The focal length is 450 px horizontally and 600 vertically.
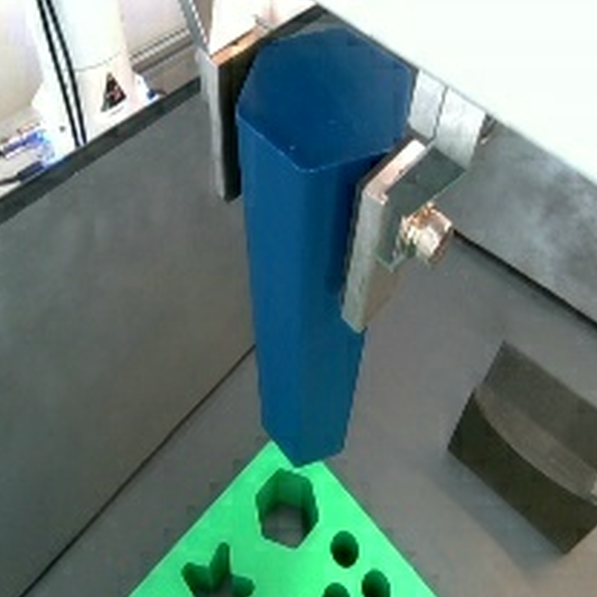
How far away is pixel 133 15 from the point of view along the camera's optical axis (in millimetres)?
913

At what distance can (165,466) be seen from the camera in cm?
43.2

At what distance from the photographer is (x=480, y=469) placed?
43.7cm

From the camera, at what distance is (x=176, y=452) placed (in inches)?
17.34

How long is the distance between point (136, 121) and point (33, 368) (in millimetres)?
219

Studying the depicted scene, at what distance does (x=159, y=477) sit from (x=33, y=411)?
0.404 feet

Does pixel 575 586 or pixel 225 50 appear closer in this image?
pixel 225 50

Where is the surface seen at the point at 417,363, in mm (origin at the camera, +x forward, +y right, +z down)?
(513, 133, 55)

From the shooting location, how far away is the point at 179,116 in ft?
1.536

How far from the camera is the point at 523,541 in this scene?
413 mm

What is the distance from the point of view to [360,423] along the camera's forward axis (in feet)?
1.538

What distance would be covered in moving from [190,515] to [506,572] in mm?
285

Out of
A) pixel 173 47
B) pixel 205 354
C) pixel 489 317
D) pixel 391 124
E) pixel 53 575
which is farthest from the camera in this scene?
pixel 173 47

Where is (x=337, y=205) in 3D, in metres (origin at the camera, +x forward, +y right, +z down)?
(0.134, 0.011, -0.020)

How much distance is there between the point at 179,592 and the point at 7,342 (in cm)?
21.2

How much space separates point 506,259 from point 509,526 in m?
0.268

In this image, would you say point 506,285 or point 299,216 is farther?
point 506,285

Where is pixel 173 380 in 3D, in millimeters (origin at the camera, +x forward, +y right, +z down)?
(449, -127, 63)

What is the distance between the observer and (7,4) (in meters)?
0.626

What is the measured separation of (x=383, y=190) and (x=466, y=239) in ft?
1.760

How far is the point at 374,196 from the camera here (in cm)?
12.1

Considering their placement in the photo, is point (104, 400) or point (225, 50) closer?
point (225, 50)

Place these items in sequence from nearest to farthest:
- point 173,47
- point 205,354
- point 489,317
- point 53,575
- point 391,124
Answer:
point 391,124, point 53,575, point 205,354, point 489,317, point 173,47
